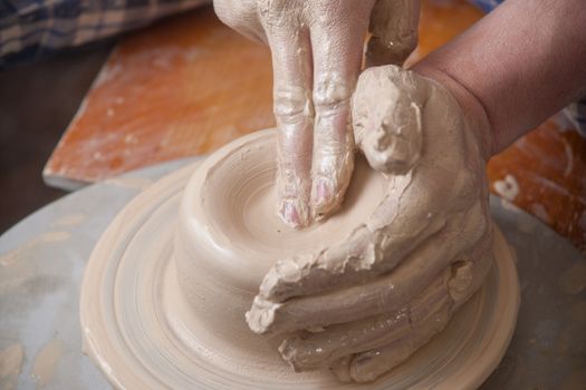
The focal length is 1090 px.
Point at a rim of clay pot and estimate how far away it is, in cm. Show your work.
Location: (251, 213)
Endpoints: (180, 224), (385, 193)
Size in pixels = √((385 − 180)² + (224 − 193)²) = 207 px
Physical size ≈ 10.5 cm
Depth = focal length × physical size / size in pixels = 1090 × 10.5 / 207 = 55.3 cm
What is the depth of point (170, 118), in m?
0.817
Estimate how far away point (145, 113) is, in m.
0.825
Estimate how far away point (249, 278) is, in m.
0.533
